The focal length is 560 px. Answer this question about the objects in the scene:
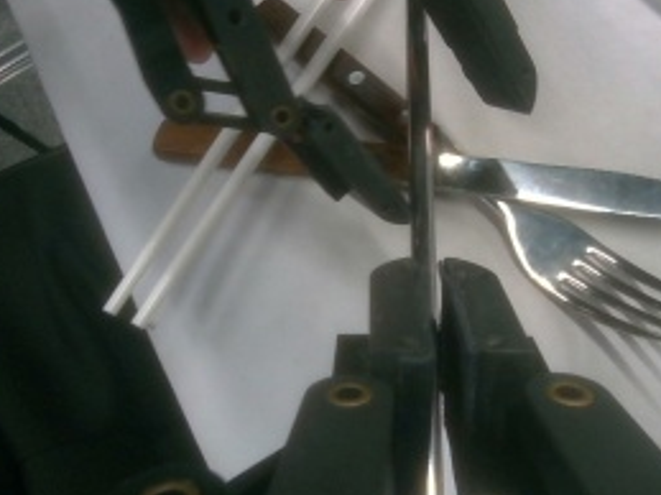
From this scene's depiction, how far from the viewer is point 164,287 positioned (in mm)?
192

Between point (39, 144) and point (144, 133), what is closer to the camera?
point (144, 133)

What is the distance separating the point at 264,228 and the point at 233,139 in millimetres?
33

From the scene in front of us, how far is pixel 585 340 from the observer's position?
160 mm

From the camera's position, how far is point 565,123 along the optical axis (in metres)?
0.191

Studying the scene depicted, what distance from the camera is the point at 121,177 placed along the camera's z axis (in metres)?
0.224

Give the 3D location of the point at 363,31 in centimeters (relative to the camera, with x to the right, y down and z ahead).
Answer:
(1.4, -8.7, 22.7)

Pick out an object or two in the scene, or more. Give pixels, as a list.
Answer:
- steel rod [419, 151]

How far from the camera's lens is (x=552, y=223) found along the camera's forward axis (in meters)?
0.173

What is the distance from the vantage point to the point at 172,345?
19.0 cm

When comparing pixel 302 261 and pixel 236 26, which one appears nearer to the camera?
pixel 236 26

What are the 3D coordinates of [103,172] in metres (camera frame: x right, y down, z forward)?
(-0.089, -0.029, 0.227)

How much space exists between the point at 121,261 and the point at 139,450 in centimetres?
8.9

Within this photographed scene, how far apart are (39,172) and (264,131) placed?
262 mm

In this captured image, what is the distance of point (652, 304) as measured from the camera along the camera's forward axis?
0.158m

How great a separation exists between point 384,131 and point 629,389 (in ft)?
0.381

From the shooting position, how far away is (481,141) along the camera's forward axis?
19.5 cm

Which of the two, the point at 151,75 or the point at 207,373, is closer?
the point at 151,75
